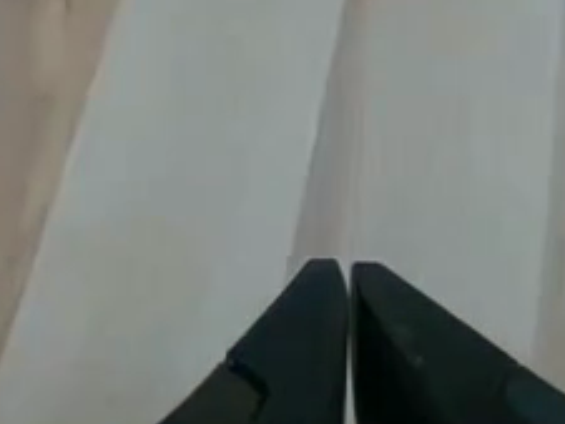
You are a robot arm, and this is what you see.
Estimate the extra distance from the camera to the spot at <207, 227> compared with the spot at <342, 312>. (Unit: cm)

6.6

distance from camera to the spot at <307, 410>? (Unit: cm)

6.5

Give me the depth of the spot at <493, 6>. (Unit: cm)

18.6

